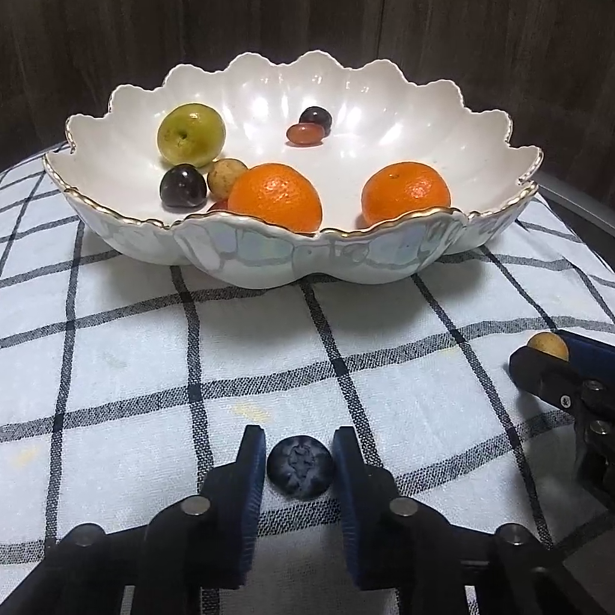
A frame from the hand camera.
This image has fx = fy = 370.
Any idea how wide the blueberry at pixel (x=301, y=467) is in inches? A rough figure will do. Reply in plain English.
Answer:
Maybe 1 in.
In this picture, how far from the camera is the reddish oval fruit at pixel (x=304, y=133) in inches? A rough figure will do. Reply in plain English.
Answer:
Close to 10 in.
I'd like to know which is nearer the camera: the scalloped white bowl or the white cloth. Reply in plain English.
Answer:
The nearer one is the white cloth.
